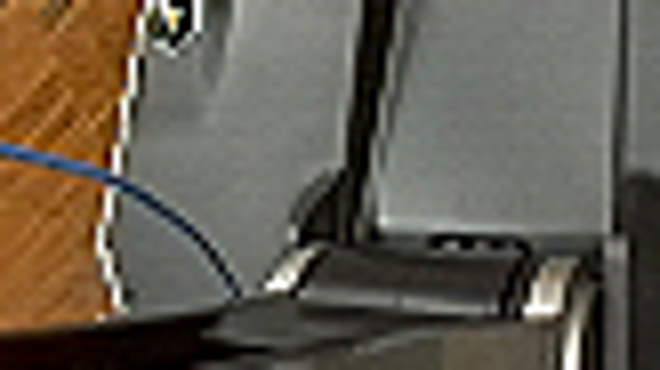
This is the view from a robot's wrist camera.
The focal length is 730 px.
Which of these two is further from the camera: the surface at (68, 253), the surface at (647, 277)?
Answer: The surface at (68, 253)
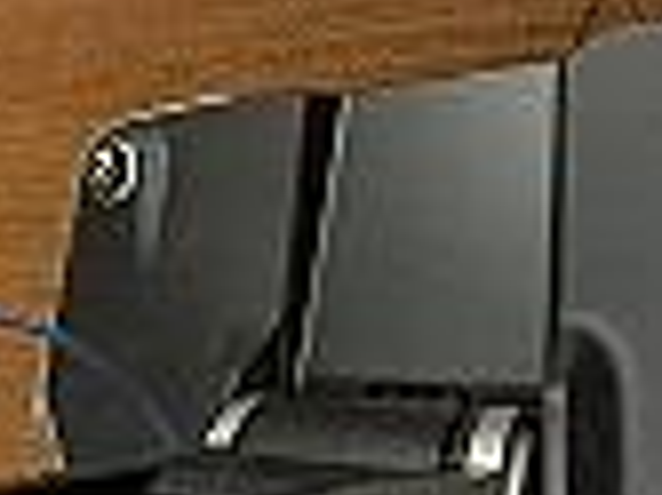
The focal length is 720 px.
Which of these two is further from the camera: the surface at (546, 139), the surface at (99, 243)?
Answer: The surface at (99, 243)
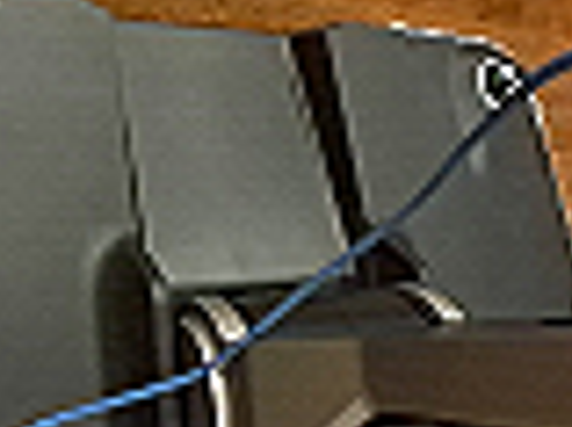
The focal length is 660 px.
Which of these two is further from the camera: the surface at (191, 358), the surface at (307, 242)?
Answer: The surface at (307, 242)
